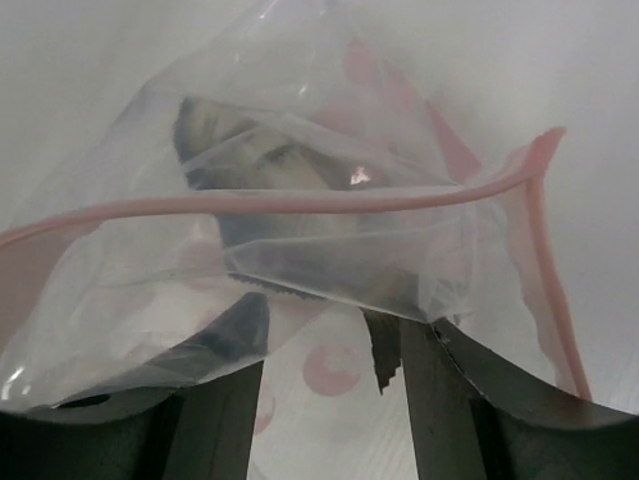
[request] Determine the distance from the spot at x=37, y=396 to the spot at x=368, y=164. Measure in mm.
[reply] Approximately 222 mm.
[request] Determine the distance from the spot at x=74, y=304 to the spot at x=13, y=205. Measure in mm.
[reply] Approximately 143 mm.
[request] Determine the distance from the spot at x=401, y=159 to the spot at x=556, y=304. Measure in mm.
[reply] Approximately 106 mm.
